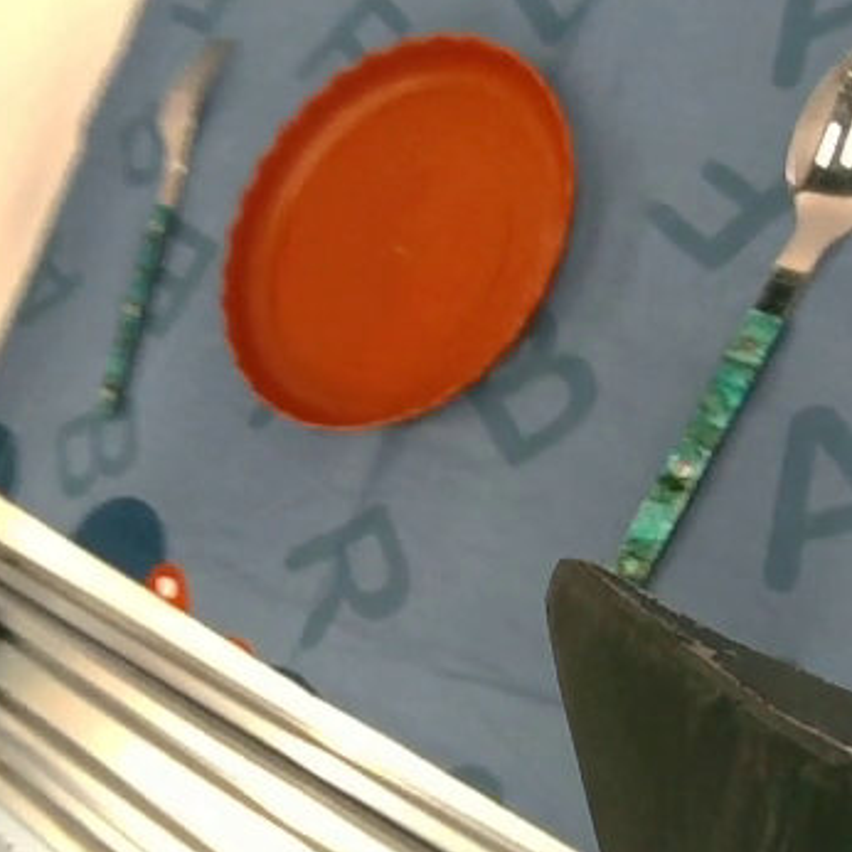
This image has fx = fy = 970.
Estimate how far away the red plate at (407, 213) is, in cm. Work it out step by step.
True size ≈ 17.3 cm
Opposite edges: (306, 422), (494, 45)
Size in pixels = √((494 - 306)² + (422 - 45)²) = 421 px
Distance from the camera = focal length · true size / size in pixels = 970 · 17.3 / 421 = 39.9 cm
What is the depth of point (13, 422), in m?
0.55
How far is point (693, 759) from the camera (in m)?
0.10
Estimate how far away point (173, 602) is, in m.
0.45
